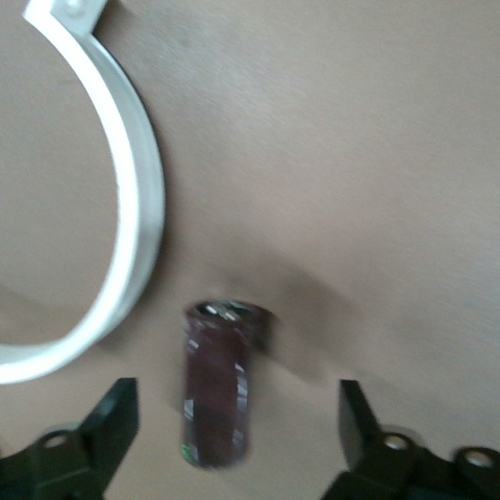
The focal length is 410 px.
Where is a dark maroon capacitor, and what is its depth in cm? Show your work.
Location: (218, 385)
Edge pixels: (221, 467), (231, 300)
Size in pixels = sqrt((231 - 221)^2 + (467 - 300)^2) = 167 px
Real size ≈ 6.6 cm
Depth = focal length * real size / size in pixels = 410 * 6.6 / 167 = 16.2 cm
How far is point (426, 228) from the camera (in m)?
0.155
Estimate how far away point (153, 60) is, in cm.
16.0
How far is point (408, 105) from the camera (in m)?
0.148
